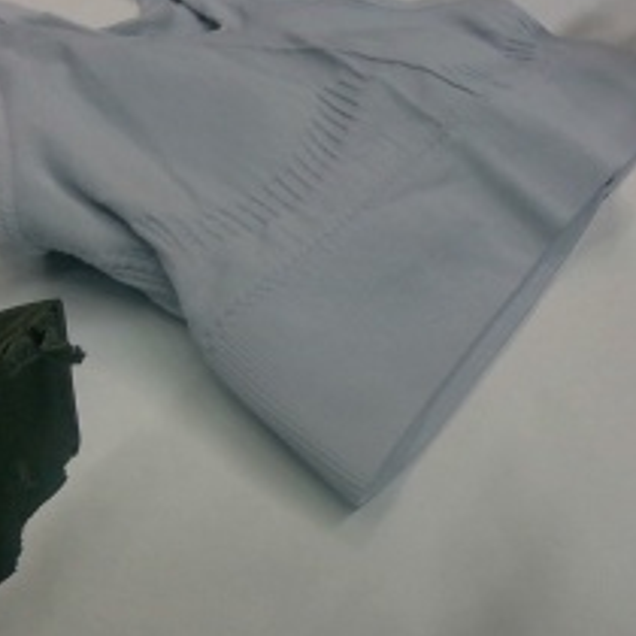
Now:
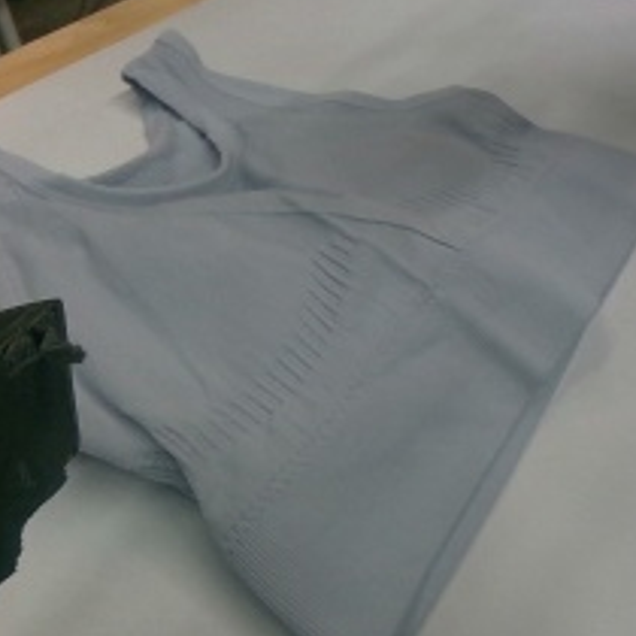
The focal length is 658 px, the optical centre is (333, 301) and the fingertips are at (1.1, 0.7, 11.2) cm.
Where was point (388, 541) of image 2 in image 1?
[389, 363]
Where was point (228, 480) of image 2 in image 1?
[214, 275]
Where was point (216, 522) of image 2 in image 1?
[197, 318]
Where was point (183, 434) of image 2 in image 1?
[165, 224]
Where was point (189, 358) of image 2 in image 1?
[176, 165]
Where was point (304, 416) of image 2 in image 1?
[301, 229]
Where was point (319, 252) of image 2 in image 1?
[325, 89]
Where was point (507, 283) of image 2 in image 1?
[526, 131]
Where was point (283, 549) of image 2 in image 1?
[273, 350]
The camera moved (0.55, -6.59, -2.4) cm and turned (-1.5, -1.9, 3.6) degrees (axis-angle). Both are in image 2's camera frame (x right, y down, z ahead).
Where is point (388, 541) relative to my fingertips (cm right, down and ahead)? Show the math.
Same point in image 1: (389, 363)
Lens distortion: small
Without the rotation = (389, 363) rotated by (1.5, 1.9, -3.6) degrees = (414, 342)
Shift in y = 342 − 541 = -199 px
Pixels from centre = 342 − 301 = 41 px
Depth = (focal length × move down − pixels from centre × move ahead) / shift = (658 × (-6.59) − 41 × (-2.4)) / (-199) = (-4336.22 − (-98.4)) / (-199) = -4237.82 / (-199) = 21.3 cm
Right of the camera = (x − centre x) × depth / focal length = (388 − 333) × 21.3 / 658 = 1.8 cm
Down from the camera = (y − centre y) × depth / focal length = (541 − 301) × 21.3 / 658 = 7.8 cm
Offset = (right, down, depth) − fingertips = (1.8, 7.8, 21.3) − (1.1, 0.7, 11.2) = (0.7, 7.1, 10.1) cm
Between the fingers? no
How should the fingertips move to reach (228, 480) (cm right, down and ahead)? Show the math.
Same point in image 1: (214, 275)
Lens distortion: small
Without the rotation = (214, 275) rotated by (1.5, 1.9, -3.6) degrees = (234, 265)
Shift in y = 265 − 480 = -215 px
Pixels from centre = 265 − 301 = -36 px
Depth = (focal length × move down − pixels from centre × move ahead) / shift = (658 × (-6.59) − (-36) × (-2.4)) / (-215) = (-4336.22 − 86.4) / (-215) = -4422.62 / (-215) = 20.6 cm
Right of the camera = (x − centre x) × depth / focal length = (228 − 333) × 20.6 / 658 = -3.3 cm
Down from the camera = (y − centre y) × depth / focal length = (480 − 301) × 20.6 / 658 = 5.6 cm
Offset = (right, down, depth) − fingertips = (-3.3, 5.6, 20.6) − (1.1, 0.7, 11.2) = (-4.4, 4.9, 9.4) cm
Between the fingers? no
